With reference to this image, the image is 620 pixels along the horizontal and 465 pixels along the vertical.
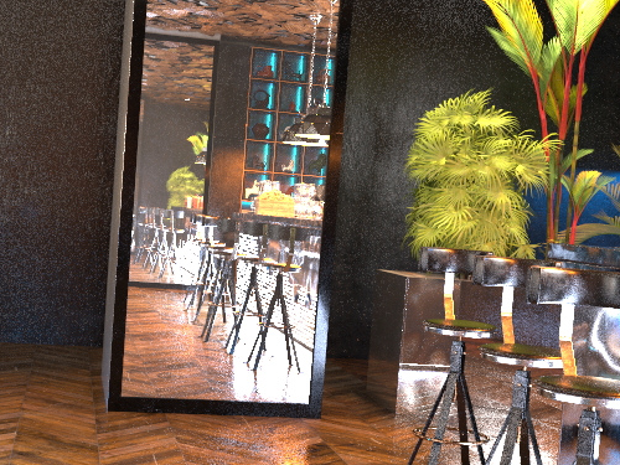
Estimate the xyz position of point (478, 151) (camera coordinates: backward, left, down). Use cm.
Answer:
(-690, -105, -50)

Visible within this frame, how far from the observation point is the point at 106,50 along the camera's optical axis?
889 centimetres

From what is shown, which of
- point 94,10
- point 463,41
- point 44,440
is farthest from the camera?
point 463,41

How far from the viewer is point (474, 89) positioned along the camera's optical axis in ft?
31.4

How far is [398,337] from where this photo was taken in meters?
6.91

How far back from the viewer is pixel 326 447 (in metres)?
5.73

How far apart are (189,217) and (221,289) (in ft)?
1.50

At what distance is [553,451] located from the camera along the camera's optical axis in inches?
238

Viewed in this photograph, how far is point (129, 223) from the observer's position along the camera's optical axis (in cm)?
624

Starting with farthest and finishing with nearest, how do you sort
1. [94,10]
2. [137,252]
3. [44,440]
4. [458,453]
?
[94,10], [137,252], [458,453], [44,440]

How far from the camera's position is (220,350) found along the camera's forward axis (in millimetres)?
6399

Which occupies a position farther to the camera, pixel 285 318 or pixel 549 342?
pixel 549 342

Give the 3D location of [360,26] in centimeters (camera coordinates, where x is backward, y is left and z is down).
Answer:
(-933, -42, -173)

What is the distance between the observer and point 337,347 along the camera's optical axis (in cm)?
938

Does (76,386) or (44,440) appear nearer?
(44,440)

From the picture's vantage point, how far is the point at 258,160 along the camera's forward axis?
21.0 ft

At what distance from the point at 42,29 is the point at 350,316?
3.44m

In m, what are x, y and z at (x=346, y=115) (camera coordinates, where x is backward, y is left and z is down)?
(-9.33, -0.31, -0.98)

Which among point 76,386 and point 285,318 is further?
point 76,386

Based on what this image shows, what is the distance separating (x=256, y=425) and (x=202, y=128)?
172 centimetres

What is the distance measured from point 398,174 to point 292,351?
3303 millimetres

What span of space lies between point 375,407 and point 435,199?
55.0 inches

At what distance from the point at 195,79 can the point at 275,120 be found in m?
0.52
